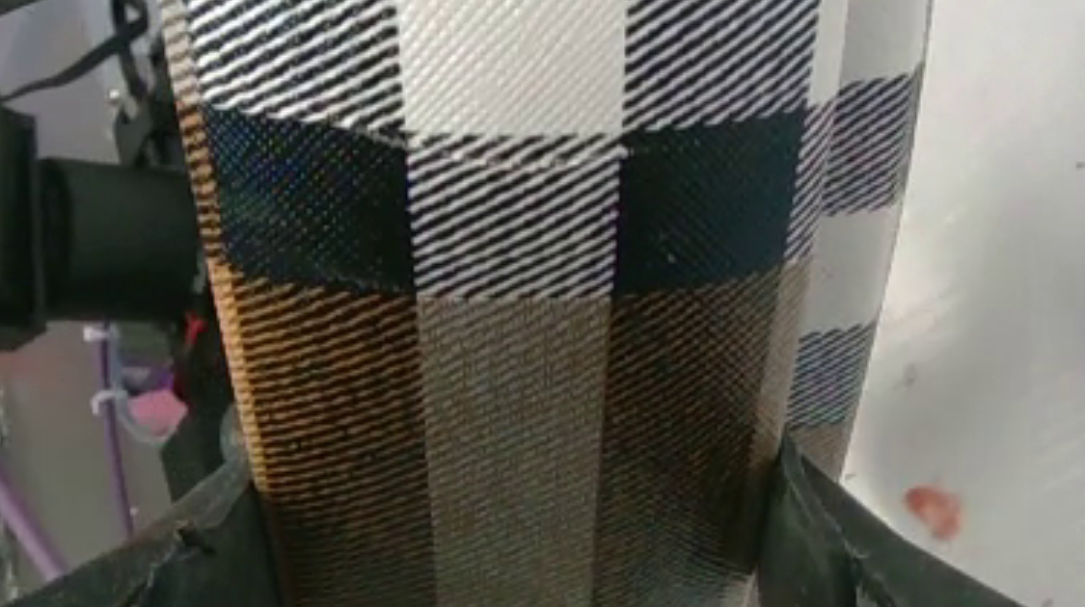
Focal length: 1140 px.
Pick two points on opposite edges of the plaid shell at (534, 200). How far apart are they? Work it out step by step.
Physical size ≈ 6.4 cm
Opposite edges: (198, 200), (843, 200)
Apparent size = 843 - 198 = 645 px
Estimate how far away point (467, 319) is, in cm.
10.2
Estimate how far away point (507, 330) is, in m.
0.103
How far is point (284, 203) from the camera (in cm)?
9.6
